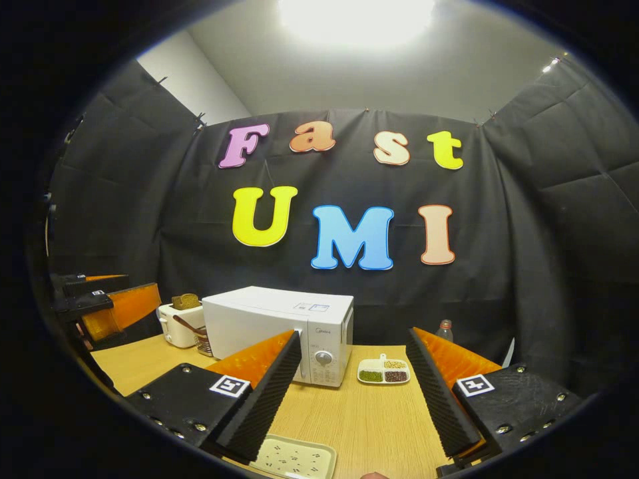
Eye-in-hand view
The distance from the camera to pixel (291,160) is 1033 millimeters.
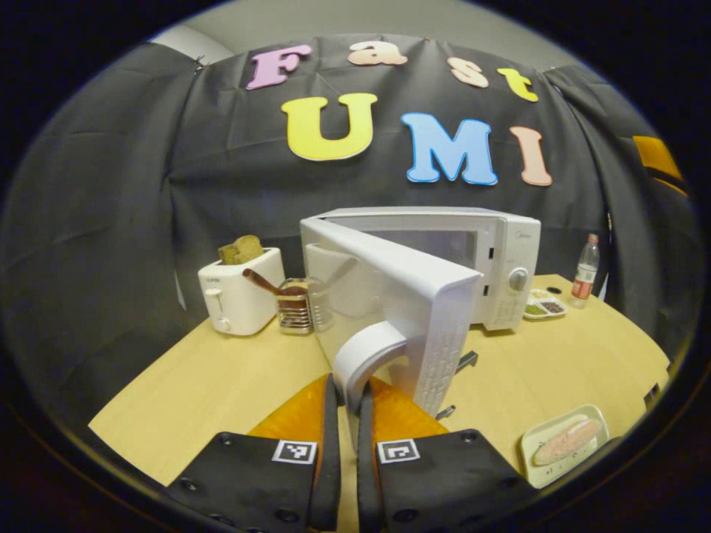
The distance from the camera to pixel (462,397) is 281 millimeters.
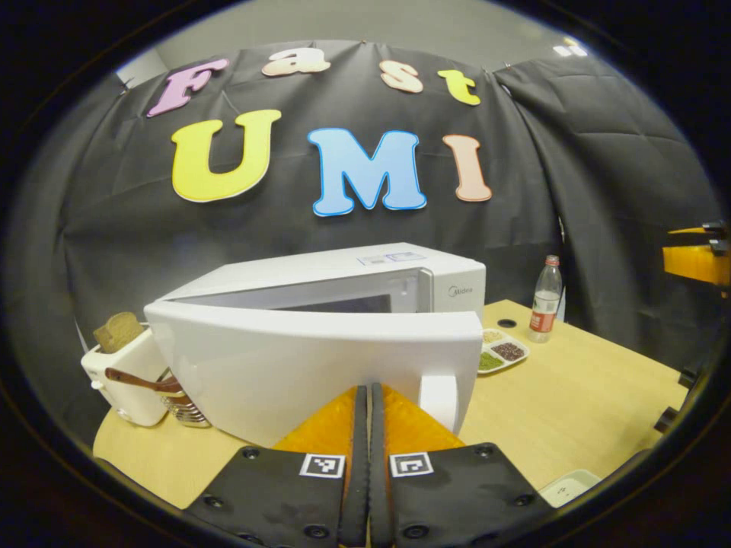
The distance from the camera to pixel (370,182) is 692 millimeters.
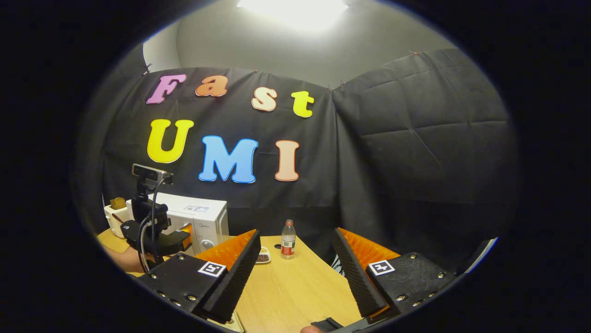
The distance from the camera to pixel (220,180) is 793 millimeters.
